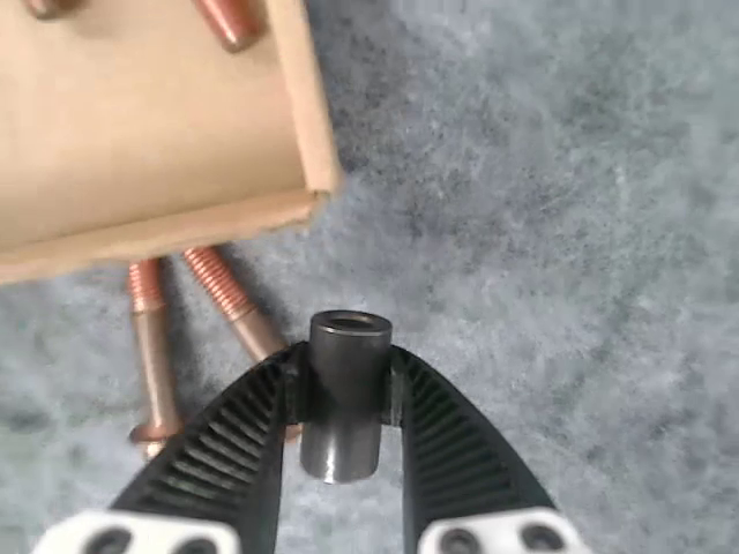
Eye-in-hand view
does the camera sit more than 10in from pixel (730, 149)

No

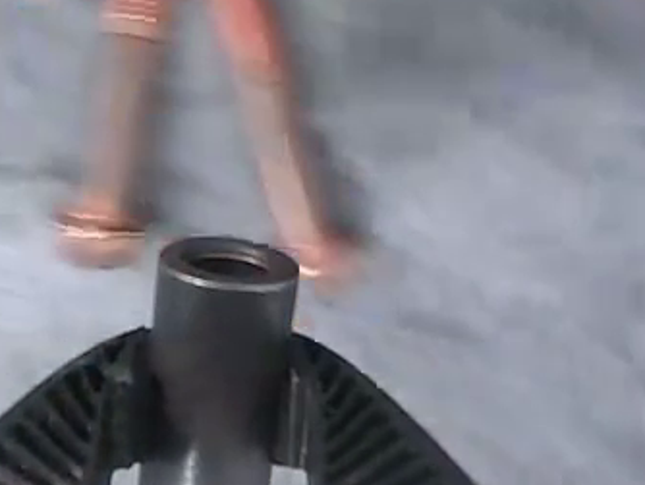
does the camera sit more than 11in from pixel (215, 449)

No

